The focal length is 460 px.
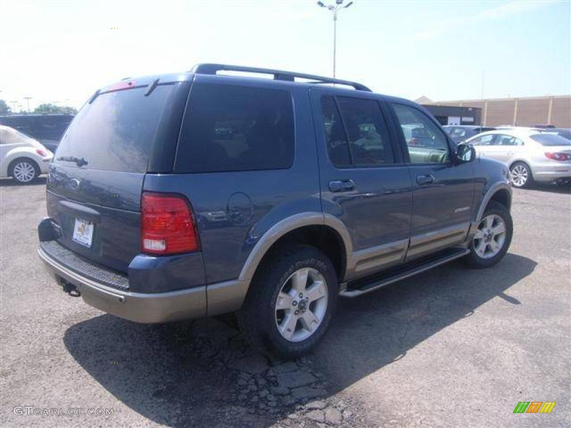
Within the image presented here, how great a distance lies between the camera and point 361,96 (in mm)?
3891

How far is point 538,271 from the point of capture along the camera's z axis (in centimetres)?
538

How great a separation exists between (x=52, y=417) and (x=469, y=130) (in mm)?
17251

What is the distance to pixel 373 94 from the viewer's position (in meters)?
4.04

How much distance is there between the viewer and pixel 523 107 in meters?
67.9

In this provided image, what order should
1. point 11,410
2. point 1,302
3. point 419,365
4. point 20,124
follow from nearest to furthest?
point 11,410 < point 419,365 < point 1,302 < point 20,124

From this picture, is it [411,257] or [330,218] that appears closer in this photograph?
[330,218]

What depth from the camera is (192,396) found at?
9.38ft

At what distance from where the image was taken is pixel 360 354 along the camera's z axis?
3424mm

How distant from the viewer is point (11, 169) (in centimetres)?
1195

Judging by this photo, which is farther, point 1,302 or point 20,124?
point 20,124

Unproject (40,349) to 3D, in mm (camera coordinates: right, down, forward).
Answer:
(-1825, 1009, 3408)

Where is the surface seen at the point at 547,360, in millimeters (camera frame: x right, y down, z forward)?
(1931, 1079, 3367)

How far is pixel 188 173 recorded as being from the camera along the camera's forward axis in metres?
2.64

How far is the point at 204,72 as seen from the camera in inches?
115

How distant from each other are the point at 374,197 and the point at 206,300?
5.37 feet

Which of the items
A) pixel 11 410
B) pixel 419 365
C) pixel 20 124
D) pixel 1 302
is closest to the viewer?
pixel 11 410

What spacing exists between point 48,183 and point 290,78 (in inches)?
81.5

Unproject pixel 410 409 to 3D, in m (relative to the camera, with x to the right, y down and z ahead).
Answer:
(0.76, 1.19, 2.78)

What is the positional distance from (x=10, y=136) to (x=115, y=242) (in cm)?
1139

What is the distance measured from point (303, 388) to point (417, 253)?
1.92m

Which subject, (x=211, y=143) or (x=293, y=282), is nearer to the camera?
(x=211, y=143)

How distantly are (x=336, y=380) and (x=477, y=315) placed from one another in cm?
174
